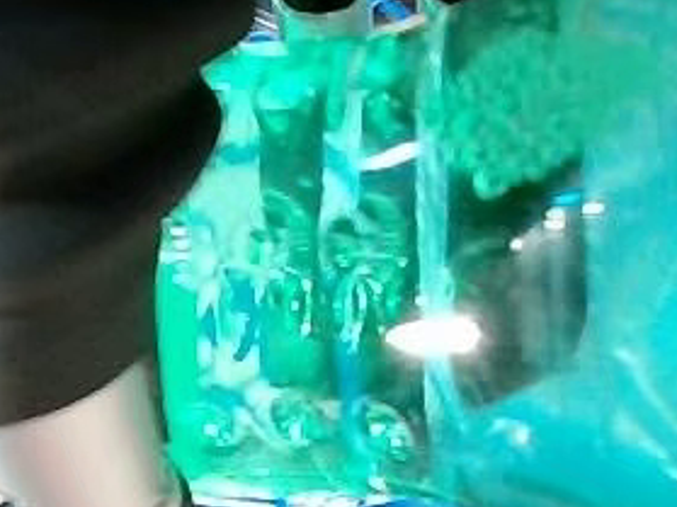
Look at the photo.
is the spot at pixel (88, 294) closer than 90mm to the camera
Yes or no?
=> yes
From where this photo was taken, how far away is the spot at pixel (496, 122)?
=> 96mm
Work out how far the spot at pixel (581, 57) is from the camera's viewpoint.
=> 93mm
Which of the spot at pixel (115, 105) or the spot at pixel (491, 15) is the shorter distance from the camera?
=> the spot at pixel (115, 105)
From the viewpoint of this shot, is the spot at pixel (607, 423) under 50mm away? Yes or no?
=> no
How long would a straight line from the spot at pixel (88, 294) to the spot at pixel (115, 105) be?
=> 18mm
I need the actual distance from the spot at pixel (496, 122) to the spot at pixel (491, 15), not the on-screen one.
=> 13mm
